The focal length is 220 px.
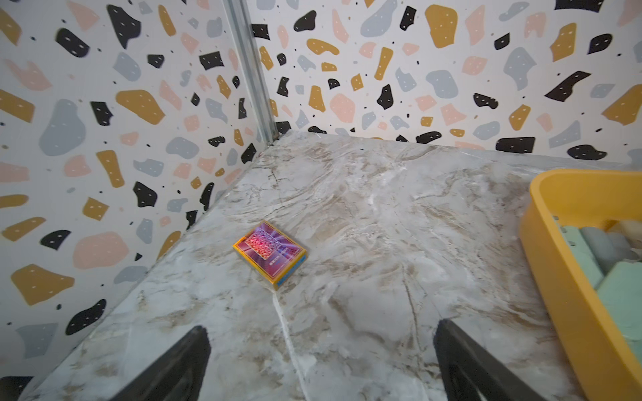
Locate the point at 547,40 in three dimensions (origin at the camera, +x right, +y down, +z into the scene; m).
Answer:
(0.329, -0.225, 0.321)

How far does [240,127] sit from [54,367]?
0.471m

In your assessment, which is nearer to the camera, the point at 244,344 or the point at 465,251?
the point at 244,344

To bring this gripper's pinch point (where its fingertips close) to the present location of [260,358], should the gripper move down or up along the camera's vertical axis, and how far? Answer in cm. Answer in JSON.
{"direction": "down", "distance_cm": 9.3}

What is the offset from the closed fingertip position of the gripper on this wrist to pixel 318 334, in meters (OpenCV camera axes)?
(0.001, 0.075, 0.143)

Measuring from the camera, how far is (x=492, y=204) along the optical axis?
0.331 meters

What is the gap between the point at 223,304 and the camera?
27.4cm

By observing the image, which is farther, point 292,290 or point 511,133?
point 511,133

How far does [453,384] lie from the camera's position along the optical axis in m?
0.082

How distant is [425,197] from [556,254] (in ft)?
0.564

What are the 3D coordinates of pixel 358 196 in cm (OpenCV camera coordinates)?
(6.9, -1.8, 37.7)

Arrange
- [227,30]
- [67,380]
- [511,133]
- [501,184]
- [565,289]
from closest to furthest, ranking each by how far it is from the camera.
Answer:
1. [565,289]
2. [67,380]
3. [501,184]
4. [511,133]
5. [227,30]

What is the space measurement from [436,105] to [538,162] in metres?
0.191

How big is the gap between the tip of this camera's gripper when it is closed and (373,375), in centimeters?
15.6

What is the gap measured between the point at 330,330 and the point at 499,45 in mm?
454

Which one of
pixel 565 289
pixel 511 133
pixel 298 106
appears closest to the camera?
pixel 565 289

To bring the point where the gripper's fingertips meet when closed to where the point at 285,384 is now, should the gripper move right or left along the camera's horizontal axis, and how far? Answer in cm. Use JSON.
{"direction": "left", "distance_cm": 3.0}

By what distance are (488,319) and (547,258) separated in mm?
77

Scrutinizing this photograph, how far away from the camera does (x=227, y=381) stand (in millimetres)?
219

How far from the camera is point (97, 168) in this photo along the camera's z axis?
1.005 ft

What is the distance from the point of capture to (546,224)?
0.694ft

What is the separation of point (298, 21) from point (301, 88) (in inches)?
4.45

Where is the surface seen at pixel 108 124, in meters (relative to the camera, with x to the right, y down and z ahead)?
(-0.287, -0.108, 0.308)

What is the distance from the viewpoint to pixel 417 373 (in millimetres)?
205

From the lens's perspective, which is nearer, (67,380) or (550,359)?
(550,359)

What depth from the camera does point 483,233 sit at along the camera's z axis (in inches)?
11.75

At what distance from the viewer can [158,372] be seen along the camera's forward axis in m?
0.069
